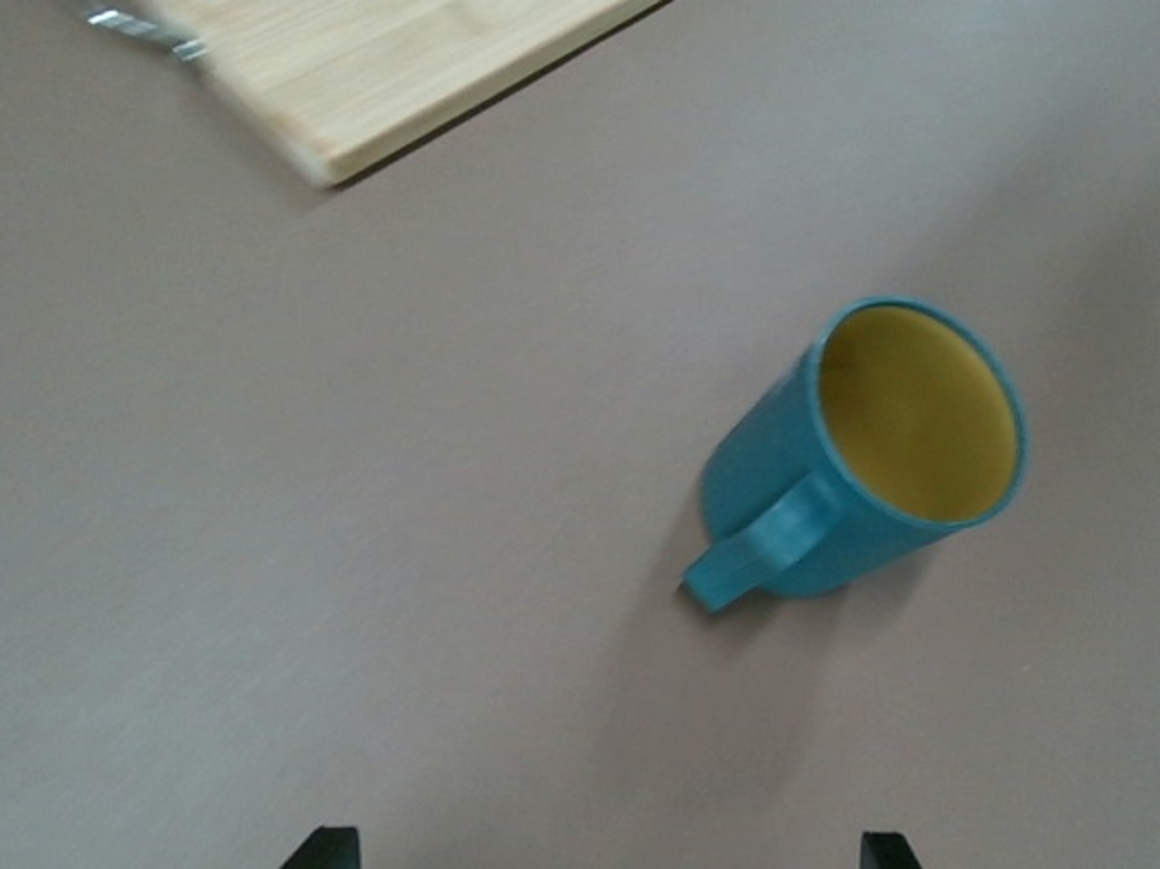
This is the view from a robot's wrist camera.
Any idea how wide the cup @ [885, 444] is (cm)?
It measures about 7.1 cm.

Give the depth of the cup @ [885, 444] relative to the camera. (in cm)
It's roughly 31.8 cm from the lens.

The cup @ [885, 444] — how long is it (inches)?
Somewhere around 4.6 in.

